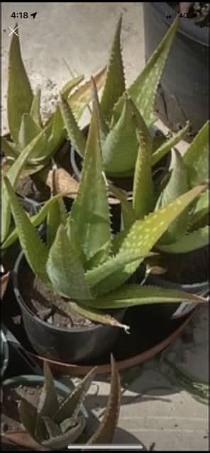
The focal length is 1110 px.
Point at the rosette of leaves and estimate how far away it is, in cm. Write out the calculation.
Pixel: (94, 244)
Opposite edges: (94, 102), (130, 306)
Apparent size = √((130 - 94)² + (306 - 102)²) = 207 px
Real size ≈ 27.2 cm
Distance = focal length × real size / apparent size = 1110 × 27.2 / 207 = 145.9 cm
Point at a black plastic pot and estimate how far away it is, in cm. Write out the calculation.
Pixel: (62, 336)
Opposite edges: (15, 296), (103, 353)
Apparent size = √((103 - 15)² + (353 - 296)²) = 105 px
Real size ≈ 14.9 cm
Distance = focal length × real size / apparent size = 1110 × 14.9 / 105 = 157.5 cm
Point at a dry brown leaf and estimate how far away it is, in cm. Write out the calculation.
Pixel: (62, 182)
Opposite edges: (48, 174), (77, 191)
Apparent size = √((77 - 48)² + (191 - 174)²) = 34 px
Real size ≈ 5.1 cm
Distance = focal length × real size / apparent size = 1110 × 5.1 / 34 = 166.5 cm
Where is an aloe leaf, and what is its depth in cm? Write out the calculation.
Pixel: (91, 199)
Opposite edges: (89, 258), (94, 104)
Apparent size = √((94 - 89)² + (258 - 104)²) = 154 px
Real size ≈ 20.1 cm
Distance = focal length × real size / apparent size = 1110 × 20.1 / 154 = 144.9 cm
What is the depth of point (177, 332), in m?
1.70
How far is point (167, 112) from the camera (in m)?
1.93
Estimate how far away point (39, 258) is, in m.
1.49
